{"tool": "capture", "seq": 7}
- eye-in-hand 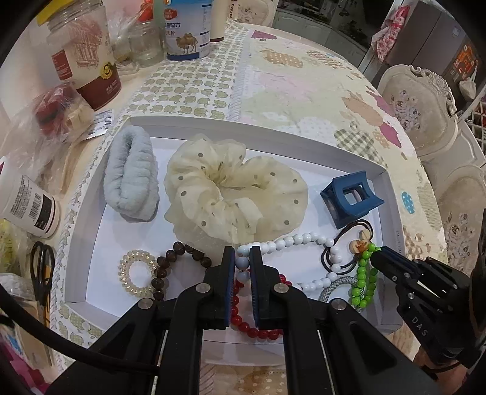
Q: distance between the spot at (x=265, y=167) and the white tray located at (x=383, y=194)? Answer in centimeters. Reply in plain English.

A string stretched from the spot at (x=265, y=167) to the white tray located at (x=383, y=194) would measure 17.5 centimeters.

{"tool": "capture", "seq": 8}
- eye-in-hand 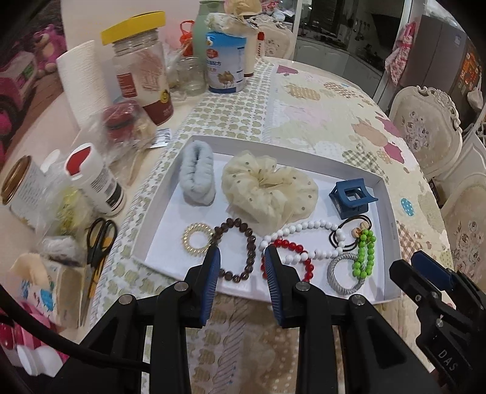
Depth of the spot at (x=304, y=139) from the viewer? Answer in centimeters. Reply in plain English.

The distance between the lens and the spot at (x=304, y=139) is 33.7 centimeters.

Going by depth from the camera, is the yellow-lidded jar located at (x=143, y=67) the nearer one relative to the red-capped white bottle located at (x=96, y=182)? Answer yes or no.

no

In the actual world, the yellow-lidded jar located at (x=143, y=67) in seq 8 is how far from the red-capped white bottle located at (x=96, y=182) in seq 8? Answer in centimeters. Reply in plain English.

The direct distance between the yellow-lidded jar located at (x=143, y=67) in seq 8 and the red-capped white bottle located at (x=96, y=182) in seq 8 works out to 22.9 centimeters.

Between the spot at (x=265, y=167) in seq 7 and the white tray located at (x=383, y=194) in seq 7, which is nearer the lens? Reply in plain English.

Between the spot at (x=265, y=167) in seq 7 and the white tray located at (x=383, y=194) in seq 7, the nearer to the camera turns out to be the spot at (x=265, y=167) in seq 7.

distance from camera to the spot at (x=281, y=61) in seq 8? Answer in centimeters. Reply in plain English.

The spot at (x=281, y=61) in seq 8 appears at a camera distance of 65.7 centimeters.

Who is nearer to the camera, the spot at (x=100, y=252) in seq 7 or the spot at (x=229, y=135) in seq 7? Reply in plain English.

The spot at (x=100, y=252) in seq 7 and the spot at (x=229, y=135) in seq 7 differ in depth, and the closer of them is the spot at (x=100, y=252) in seq 7.

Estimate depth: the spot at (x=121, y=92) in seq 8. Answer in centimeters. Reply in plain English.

The depth of the spot at (x=121, y=92) in seq 8 is 27.1 centimeters.

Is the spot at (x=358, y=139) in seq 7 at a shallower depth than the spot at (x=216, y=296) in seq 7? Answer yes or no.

no

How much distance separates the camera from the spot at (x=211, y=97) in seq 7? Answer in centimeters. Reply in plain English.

The spot at (x=211, y=97) in seq 7 has a depth from the camera of 24.3 centimeters.

